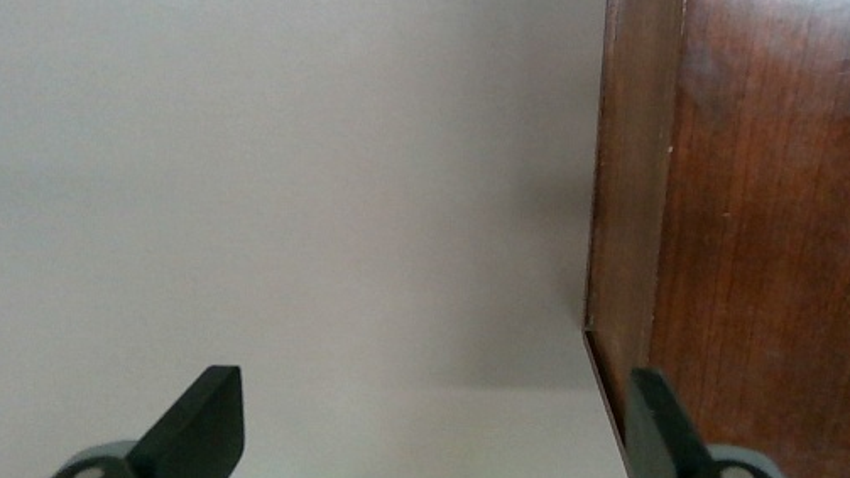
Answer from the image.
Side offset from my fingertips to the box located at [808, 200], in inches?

My estimate is 8.0 inches to the right.

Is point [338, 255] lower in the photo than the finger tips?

No.

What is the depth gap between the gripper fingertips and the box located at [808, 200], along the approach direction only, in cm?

About 21.8 centimetres, forward only.

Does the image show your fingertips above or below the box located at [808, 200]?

The fingertips appear below the box located at [808, 200] in the image.

